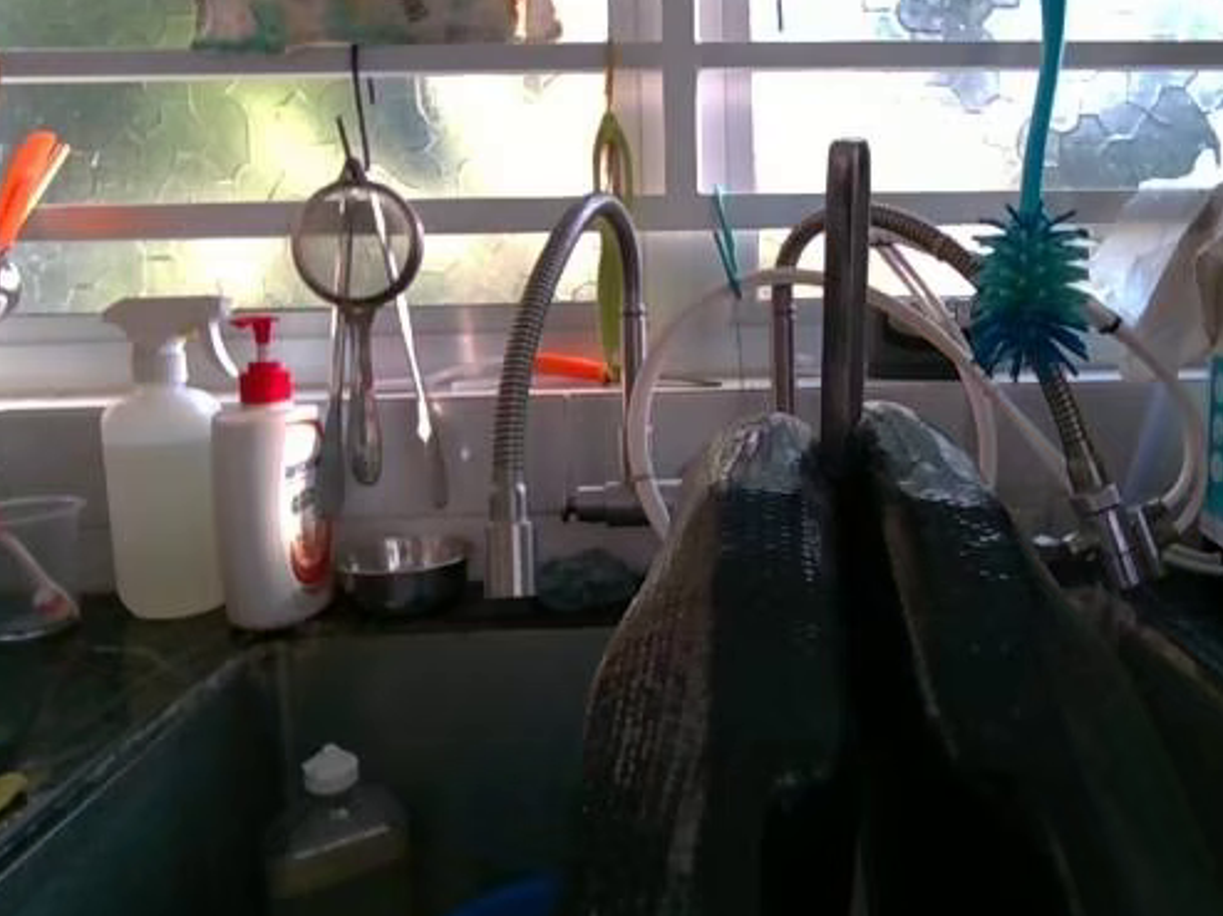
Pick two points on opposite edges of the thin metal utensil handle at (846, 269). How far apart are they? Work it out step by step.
Actual size ≈ 3.0 cm
Edges: (842, 448), (849, 140)
Apparent size = √((849 - 842)² + (448 - 140)²) = 308 px
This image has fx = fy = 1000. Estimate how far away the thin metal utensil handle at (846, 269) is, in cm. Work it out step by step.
Depth = focal length × actual size / apparent size = 1000 × 3.0 / 308 = 9.7 cm
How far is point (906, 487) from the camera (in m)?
0.078
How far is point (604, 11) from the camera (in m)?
0.665
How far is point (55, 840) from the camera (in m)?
0.393
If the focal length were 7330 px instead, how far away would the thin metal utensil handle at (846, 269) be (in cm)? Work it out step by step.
Depth = focal length × actual size / apparent size = 7330 × 3.0 / 308 = 71.4 cm
